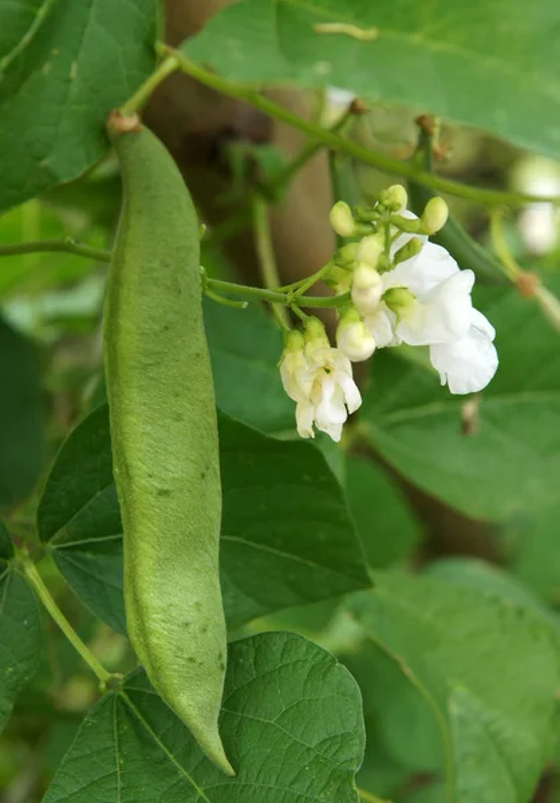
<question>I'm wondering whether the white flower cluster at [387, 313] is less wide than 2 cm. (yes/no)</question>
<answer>no</answer>
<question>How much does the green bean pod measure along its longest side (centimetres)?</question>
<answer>12.2 cm</answer>
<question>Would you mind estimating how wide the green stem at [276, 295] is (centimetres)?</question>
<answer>0.2 cm</answer>
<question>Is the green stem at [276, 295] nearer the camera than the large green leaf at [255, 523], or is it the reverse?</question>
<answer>the green stem</answer>
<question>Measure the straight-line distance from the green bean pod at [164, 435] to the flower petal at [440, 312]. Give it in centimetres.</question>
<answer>5.6 cm</answer>
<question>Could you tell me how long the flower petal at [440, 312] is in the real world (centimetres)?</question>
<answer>1.6 cm</answer>
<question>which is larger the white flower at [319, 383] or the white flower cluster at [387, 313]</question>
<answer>the white flower cluster</answer>
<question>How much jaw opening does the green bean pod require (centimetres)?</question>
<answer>1.8 cm</answer>
